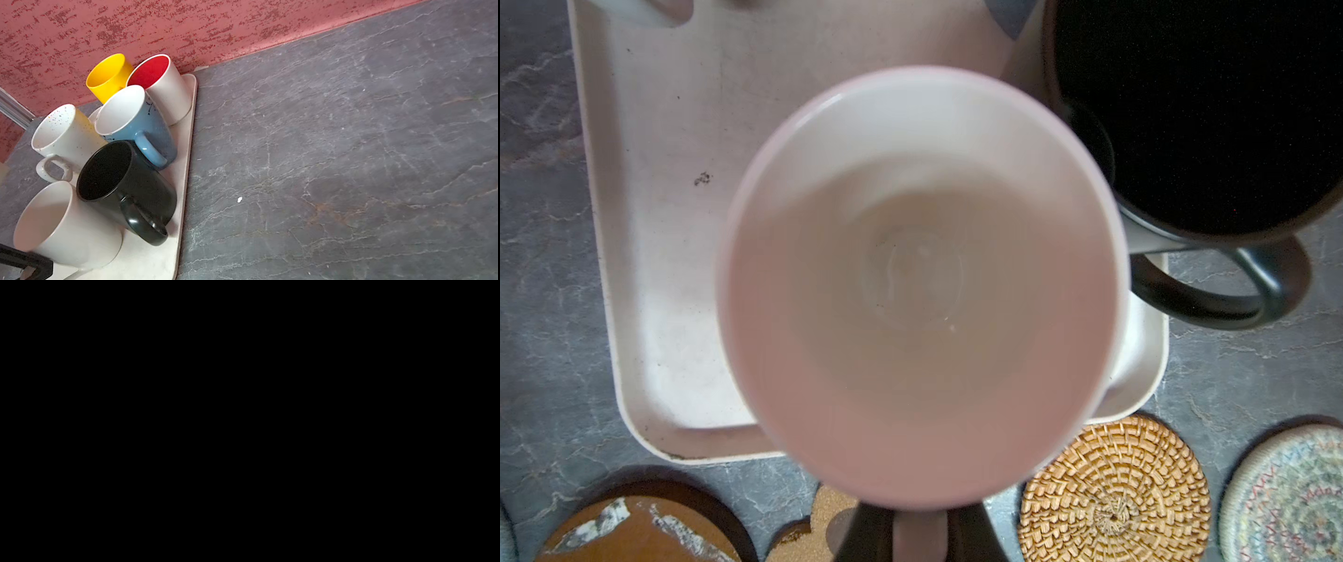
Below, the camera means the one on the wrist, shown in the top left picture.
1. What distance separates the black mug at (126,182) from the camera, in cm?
Around 28.3 cm.
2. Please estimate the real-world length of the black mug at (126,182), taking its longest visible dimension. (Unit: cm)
Around 12.5 cm.
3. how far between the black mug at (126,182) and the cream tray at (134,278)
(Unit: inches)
Around 4.8 in.
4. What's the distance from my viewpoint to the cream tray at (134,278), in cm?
Around 32.3 cm.
